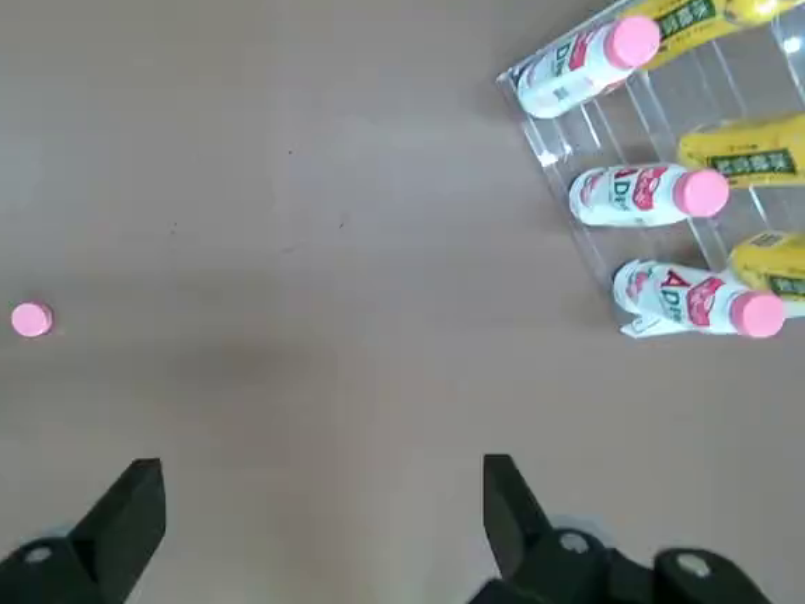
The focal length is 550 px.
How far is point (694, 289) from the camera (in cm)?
52.0
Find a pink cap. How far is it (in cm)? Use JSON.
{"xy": [634, 37], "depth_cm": 43.1}
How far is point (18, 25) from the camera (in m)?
0.590
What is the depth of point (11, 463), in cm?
64.5
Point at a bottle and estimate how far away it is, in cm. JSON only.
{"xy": [595, 58], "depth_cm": 45.9}
